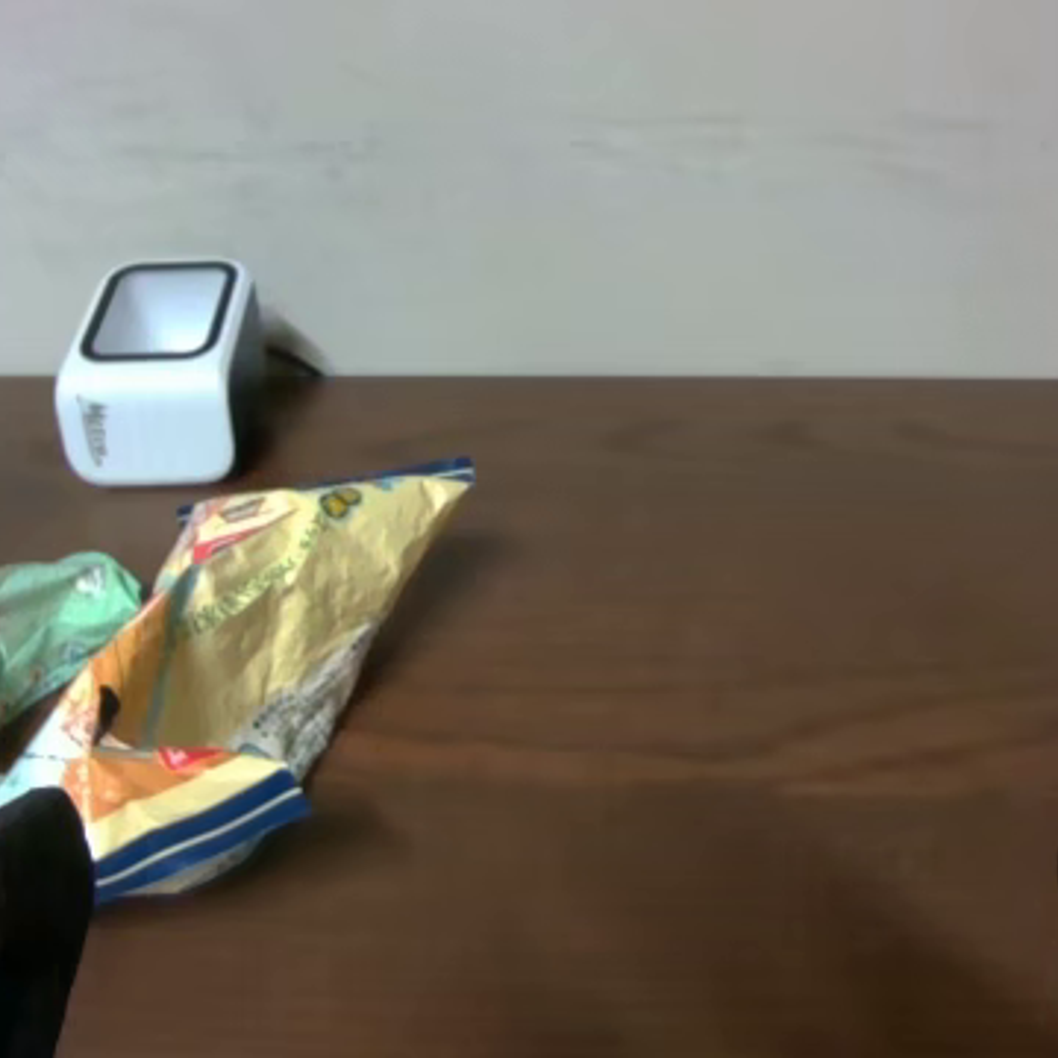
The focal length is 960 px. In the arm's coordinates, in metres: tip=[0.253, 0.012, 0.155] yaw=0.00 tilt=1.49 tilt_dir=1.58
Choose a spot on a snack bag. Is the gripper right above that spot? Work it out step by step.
Snack bag: pixel (168, 762)
Spot straight below the gripper: below the picture
Gap right in the picture ≈ -0.111 m
Gap up in the picture ≈ 0.125 m
Picture right, in the arm's axes = (cos(yaw), sin(yaw)) = (cos(0.00), sin(0.00)) = (1.000, 0.000)
Picture up, in the arm's axes = (-sin(yaw), cos(yaw)) = (0.000, 1.000)
Move = gap right · picture right + gap up · picture up = -0.111 · (1.000, 0.000) + 0.125 · (0.000, 1.000) = (-0.111, 0.125) m
Goal = tip + move = (0.253, 0.012) + (-0.111, 0.125) = (0.142, 0.137) m
Length of the move = √((-0.111)² + 0.125²) = 0.167 m
Lined up (within 0.02 m)? 0.167 ≥ 0.02, so no
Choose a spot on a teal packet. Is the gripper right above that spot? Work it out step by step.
Teal packet: pixel (4, 642)
Spot straight below the gripper: below the picture
Gap right in the picture ≈ -0.207 m
Gap up in the picture ≈ 0.209 m
Picture right, in the arm's axes = (cos(yaw), sin(yaw)) = (cos(0.00), sin(0.00)) = (1.000, 0.000)
Picture up, in the arm's axes = (-sin(yaw), cos(yaw)) = (0.000, 1.000)
Move = gap right · picture right + gap up · picture up = -0.207 · (1.000, 0.000) + 0.209 · (0.000, 1.000) = (-0.207, 0.209) m
Goal = tip + move = (0.253, 0.012) + (-0.207, 0.209) = (0.046, 0.221) m
Length of the move = √((-0.207)² + 0.209²) = 0.294 m
Lined up (within 0.02 m)? 0.294 ≥ 0.02, so no
